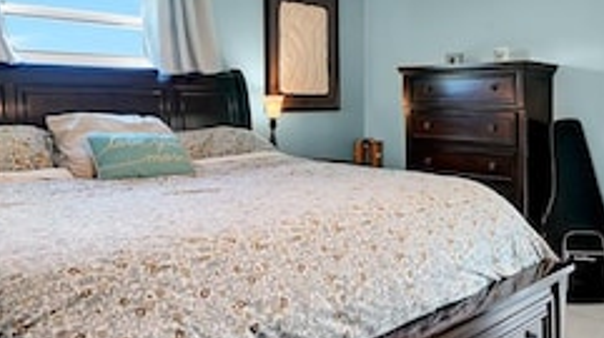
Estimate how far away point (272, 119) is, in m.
4.574
